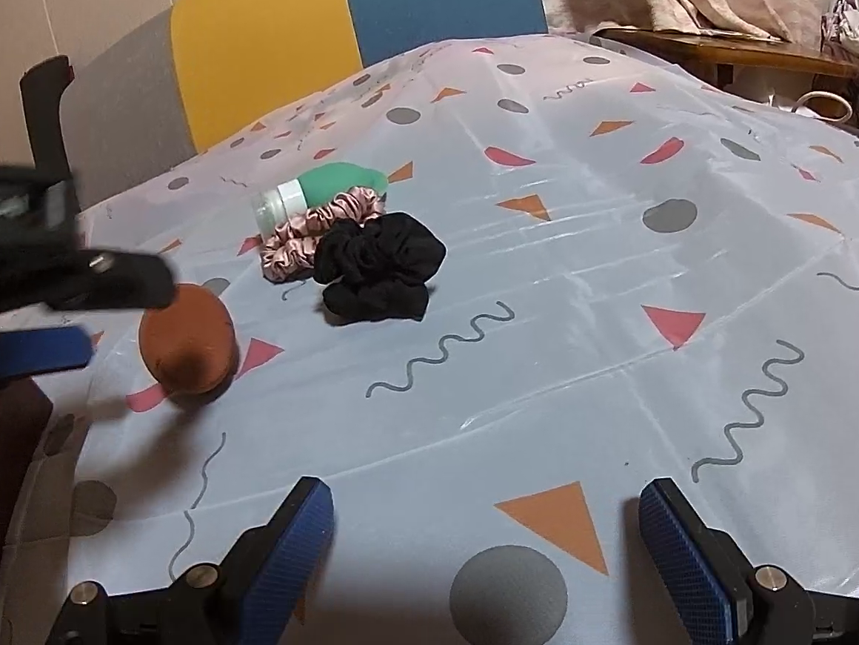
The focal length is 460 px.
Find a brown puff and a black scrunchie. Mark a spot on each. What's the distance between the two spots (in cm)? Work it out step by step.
Brown puff: at (185, 339), depth: about 16.8 cm
Black scrunchie: at (378, 266), depth: about 18.5 cm
Difference in the image plane: about 9.2 cm
Depth difference = 18.5 - 16.8 = 1.7 cm
Straight-line distance = sqrt(difference in the image plane^2 + depth difference^2) = sqrt(9.2^2 + 1.7^2) = 9.4 cm
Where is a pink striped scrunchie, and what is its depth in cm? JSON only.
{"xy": [288, 253], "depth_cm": 23.0}
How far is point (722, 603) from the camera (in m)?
0.07
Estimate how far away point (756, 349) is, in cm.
15.3
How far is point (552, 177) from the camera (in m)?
0.27
